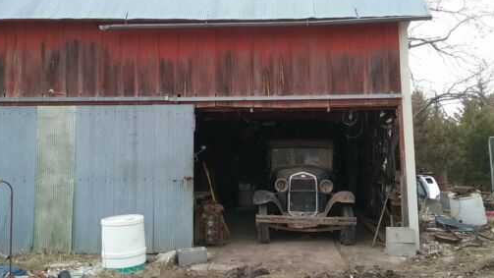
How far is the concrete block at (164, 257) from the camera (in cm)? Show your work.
Edge pixels: (156, 258), (176, 255)
Real span: about 33.9 cm
Span in the image = sqrt((176 - 156)^2 + (258 - 255)^2) = 20 px
Focal length: about 530 px
Distance from the camera = focal length * real span / span in the image = 530 * 33.9 / 20 = 898.4 cm
